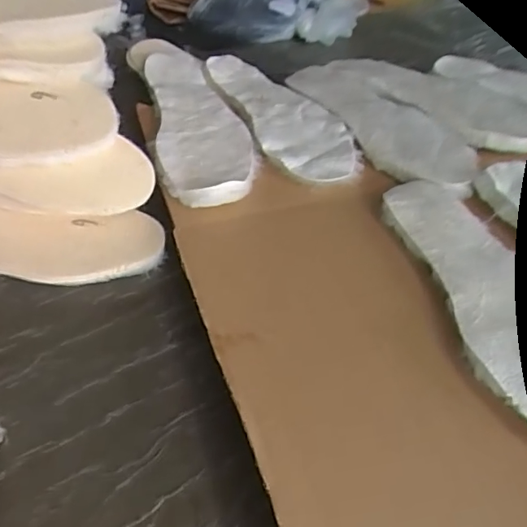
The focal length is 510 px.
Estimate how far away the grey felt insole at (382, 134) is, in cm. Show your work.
Edge pixels: (286, 78), (473, 177)
Physical size ~ 24.0 cm
Size in pixels = sqrt((473 - 286)**2 + (177 - 78)**2) = 212 px
Distance = focal length * physical size / size in pixels = 510 * 24.0 / 212 = 57.7 cm
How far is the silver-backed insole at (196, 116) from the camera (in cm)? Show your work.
Edge pixels: (161, 39), (206, 206)
Physical size ~ 19.3 cm
Size in pixels = sqrt((206 - 161)**2 + (206 - 39)**2) = 173 px
Distance = focal length * physical size / size in pixels = 510 * 19.3 / 173 = 56.9 cm
